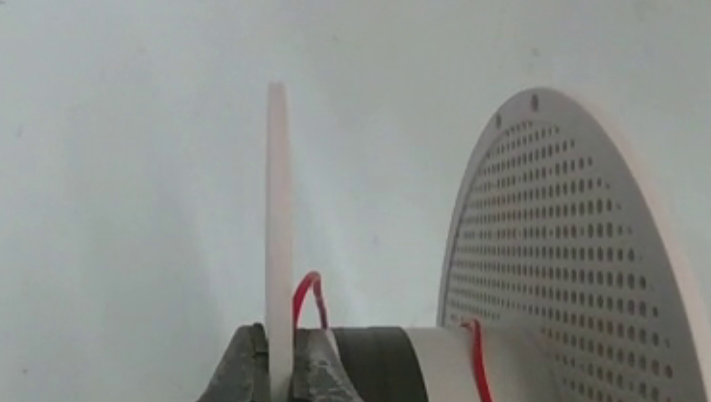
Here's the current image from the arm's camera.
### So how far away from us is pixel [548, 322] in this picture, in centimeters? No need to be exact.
18 cm, roughly.

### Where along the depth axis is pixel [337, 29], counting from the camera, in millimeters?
511 mm or so.

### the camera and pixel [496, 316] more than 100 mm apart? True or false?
True.

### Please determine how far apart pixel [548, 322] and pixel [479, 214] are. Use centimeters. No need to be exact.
I'd say 5 cm.

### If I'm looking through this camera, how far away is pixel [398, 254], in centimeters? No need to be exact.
44 cm or so.

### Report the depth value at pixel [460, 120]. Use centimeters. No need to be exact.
It's roughly 47 cm from the lens.

